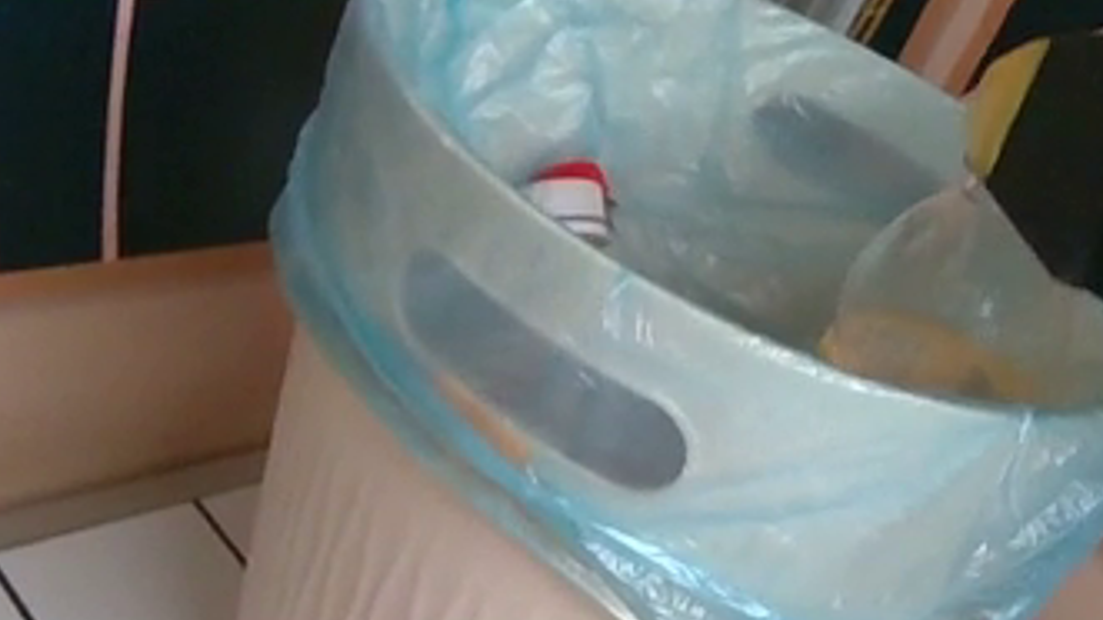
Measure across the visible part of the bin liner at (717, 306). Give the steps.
Actual size ~ 23.9 cm
Opposite edges: (348, 21), (1062, 573)
Apparent size = sqrt((1062 - 348)**2 + (573 - 21)**2) = 902 px
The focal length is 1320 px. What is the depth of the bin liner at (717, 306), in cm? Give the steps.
Depth = focal length * actual size / apparent size = 1320 * 23.9 / 902 = 35.0 cm
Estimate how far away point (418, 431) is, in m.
0.343
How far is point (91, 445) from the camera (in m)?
0.615
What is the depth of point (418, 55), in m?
0.414
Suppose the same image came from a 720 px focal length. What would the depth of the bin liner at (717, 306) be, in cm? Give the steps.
Depth = focal length * actual size / apparent size = 720 * 23.9 / 902 = 19.1 cm
